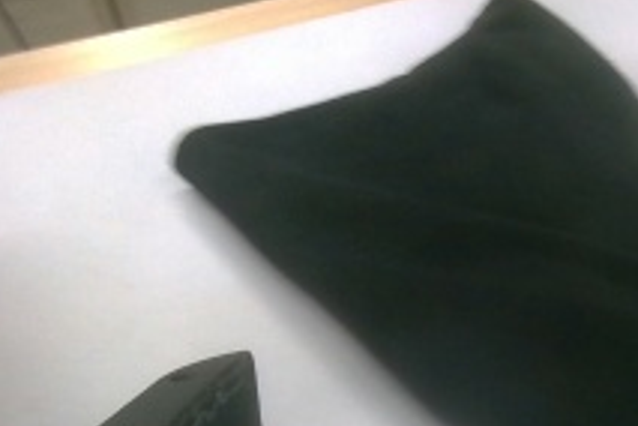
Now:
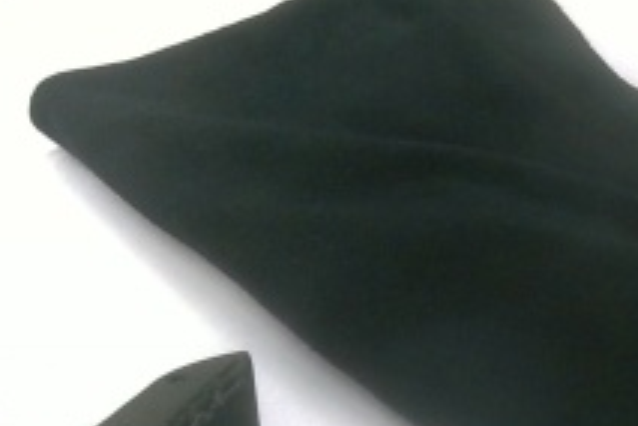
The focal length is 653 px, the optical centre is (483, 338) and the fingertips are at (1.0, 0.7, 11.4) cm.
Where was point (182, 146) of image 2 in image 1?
[298, 200]
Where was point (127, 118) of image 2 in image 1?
[256, 171]
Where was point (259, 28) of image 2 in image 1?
[376, 98]
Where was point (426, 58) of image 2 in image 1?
[522, 139]
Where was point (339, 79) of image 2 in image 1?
[445, 151]
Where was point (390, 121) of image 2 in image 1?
[488, 194]
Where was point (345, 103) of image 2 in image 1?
[449, 173]
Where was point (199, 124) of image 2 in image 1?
[314, 182]
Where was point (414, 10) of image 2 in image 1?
[517, 96]
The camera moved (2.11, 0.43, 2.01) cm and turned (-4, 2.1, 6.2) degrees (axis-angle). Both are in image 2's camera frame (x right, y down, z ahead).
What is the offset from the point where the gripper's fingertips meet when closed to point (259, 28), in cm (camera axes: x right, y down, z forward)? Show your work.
Match in image 1: (376, 98)
Lens distortion: small
Corrected for the turn = (376, 98) rotated by (4, -2.1, -6.2) degrees = (319, 58)
Disparity in x = 319 - 259 = 60 px
Pixels from centre = 319 - 483 = -164 px
Depth = (focal length * move right - pixels from centre * move ahead) / disparity = (653 * 2.11 - (-164) * 2.01) / 60 = (1377.83 - (-329.64)) / 60 = 1707.47 / 60 = 28.5 cm
Right of the camera: about -9.9 cm
Down from the camera: about -13.7 cm
Offset = (right, down, depth) - fingertips = (-9.9, -13.7, 28.5) - (1.0, 0.7, 11.4) = (-10.9, -14.4, 17.1) cm
If I closed now, would that point be between the fingertips? no
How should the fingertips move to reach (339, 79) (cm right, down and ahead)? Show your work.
Match in image 1: (445, 151)
Lens distortion: small
Corrected for the turn = (445, 151) rotated by (4, -2.1, -6.2) degrees = (397, 107)
Disparity in x = 397 - 339 = 58 px
Pixels from centre = 397 - 483 = -86 px
Depth = (focal length * move right - pixels from centre * move ahead) / disparity = (653 * 2.11 - (-86) * 2.01) / 58 = (1377.83 - (-172.86)) / 58 = 1550.69 / 58 = 26.7 cm
Right of the camera = (x - centre x) * depth / focal length = (339 - 483) * 26.7 / 653 = -5.9 cm
Down from the camera = (y - centre y) * depth / focal length = (79 - 338) * 26.7 / 653 = -10.6 cm
Offset = (right, down, depth) - fingertips = (-5.9, -10.6, 26.7) - (1.0, 0.7, 11.4) = (-6.9, -11.3, 15.3) cm
If I closed now, would that point be between the fingertips? no
